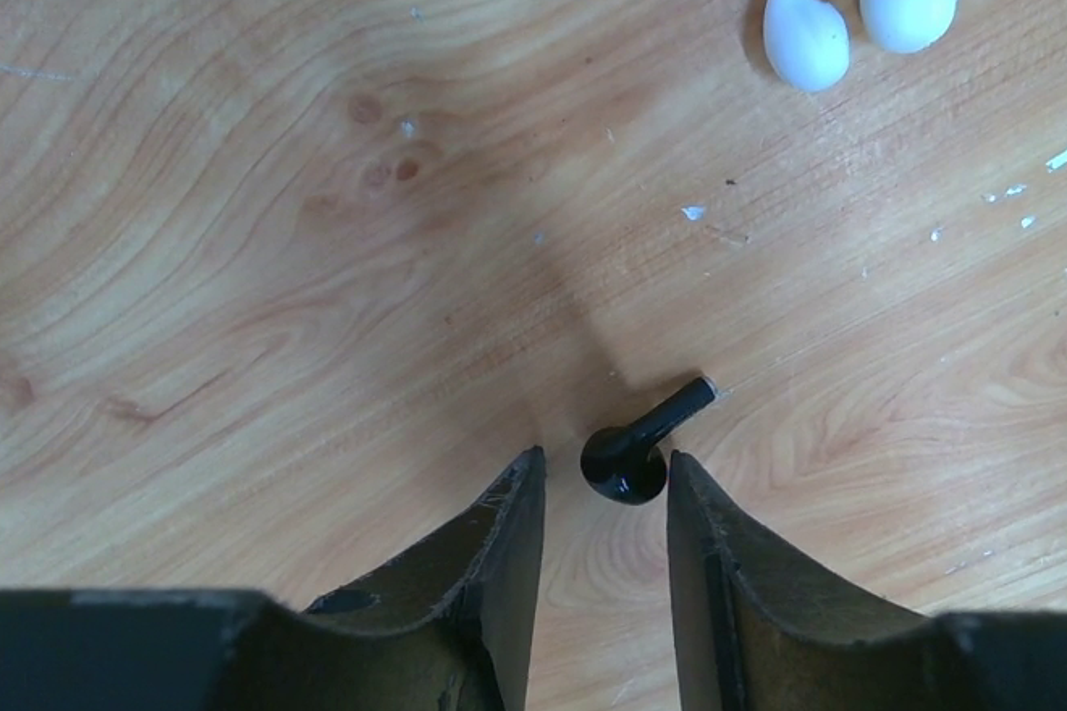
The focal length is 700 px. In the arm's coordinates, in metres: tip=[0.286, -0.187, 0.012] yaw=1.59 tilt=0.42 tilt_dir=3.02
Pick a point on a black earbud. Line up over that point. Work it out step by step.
Black earbud: pixel (621, 456)
Spot straight below the gripper: (605, 465)
Offset right in the picture ≈ 0.003 m
Offset up in the picture ≈ 0.004 m
Picture right, in the arm's axes = (cos(yaw), sin(yaw)) = (cos(1.59), sin(1.59)) = (-0.019, 1.000)
Picture up, in the arm's axes = (-sin(yaw), cos(yaw)) = (-1.000, -0.019)
Move = offset right × picture right + offset up × picture up = 0.003 × (-0.019, 1.000) + 0.004 × (-1.000, -0.019) = (-0.004, 0.003) m
New position = tip + move = (0.286, -0.187) + (-0.004, 0.003) = (0.282, -0.184) m
Distance to move = √((-0.004)² + 0.003²) = 0.005 m
Lined up before moving (within 0.02 m)? 0.005 < 0.02, so yes
